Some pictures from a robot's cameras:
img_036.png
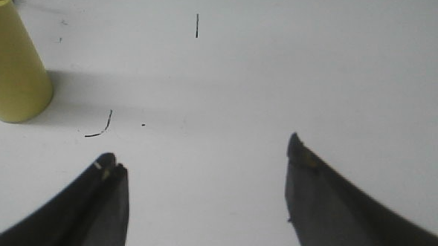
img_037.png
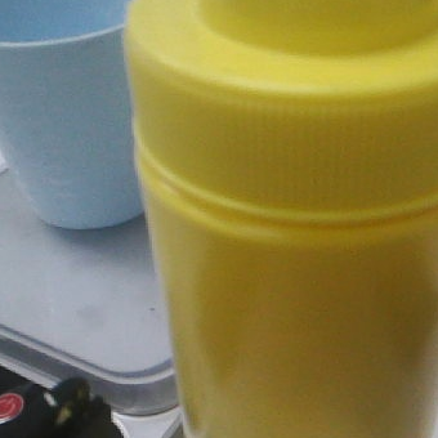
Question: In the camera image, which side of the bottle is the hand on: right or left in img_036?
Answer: Right.

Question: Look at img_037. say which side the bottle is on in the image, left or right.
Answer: Right.

